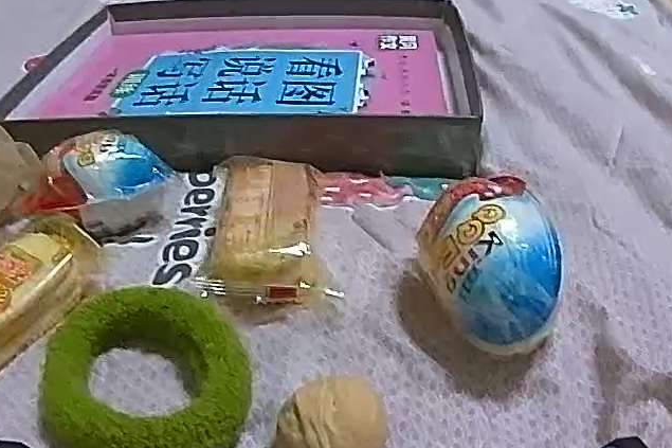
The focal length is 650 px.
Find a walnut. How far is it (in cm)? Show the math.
Position in the image: (333, 428)
Edges: (272, 433), (387, 433)
Span in the image = 387 - 272 = 115 px
Real span ≈ 3.4 cm
Depth = focal length · real span / span in the image = 650 · 3.4 / 115 = 19.2 cm
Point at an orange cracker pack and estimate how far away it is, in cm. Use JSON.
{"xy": [267, 221], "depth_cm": 25.7}
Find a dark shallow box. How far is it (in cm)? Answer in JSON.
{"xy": [286, 142], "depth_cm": 35.2}
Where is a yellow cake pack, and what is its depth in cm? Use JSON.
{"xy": [5, 301], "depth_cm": 23.3}
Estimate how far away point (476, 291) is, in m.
0.208
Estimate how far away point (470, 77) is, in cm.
39.8
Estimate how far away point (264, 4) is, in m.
0.529
